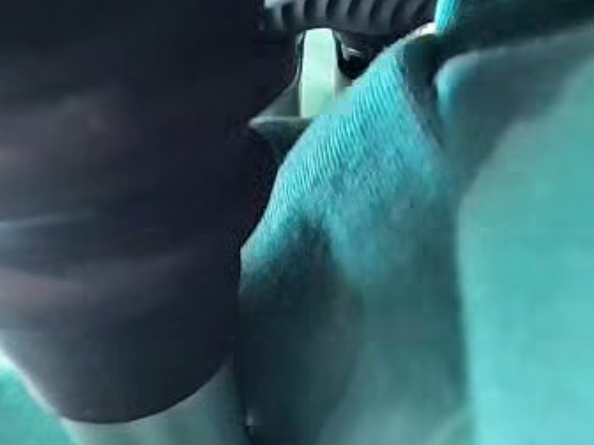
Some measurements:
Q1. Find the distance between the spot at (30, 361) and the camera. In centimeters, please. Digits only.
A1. 6.3

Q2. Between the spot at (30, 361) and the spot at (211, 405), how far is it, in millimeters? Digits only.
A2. 23

